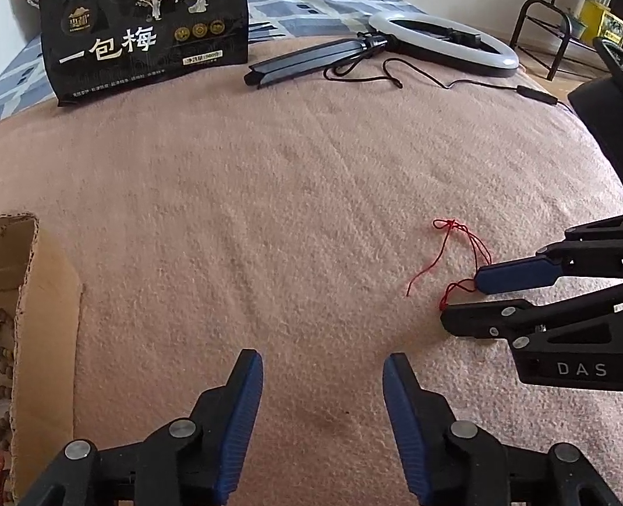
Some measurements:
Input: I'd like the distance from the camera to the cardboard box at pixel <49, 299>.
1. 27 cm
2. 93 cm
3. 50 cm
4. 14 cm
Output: 4.
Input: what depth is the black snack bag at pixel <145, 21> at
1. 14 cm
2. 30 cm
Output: 2.
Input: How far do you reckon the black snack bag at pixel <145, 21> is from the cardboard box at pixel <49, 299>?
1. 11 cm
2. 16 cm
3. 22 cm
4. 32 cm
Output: 4.
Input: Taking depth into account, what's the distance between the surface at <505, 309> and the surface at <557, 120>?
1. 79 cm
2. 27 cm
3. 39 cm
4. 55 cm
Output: 3.
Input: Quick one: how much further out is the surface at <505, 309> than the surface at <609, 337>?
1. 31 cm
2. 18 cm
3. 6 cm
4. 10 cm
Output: 3.
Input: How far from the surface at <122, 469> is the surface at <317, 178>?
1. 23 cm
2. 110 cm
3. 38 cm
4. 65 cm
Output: 1.
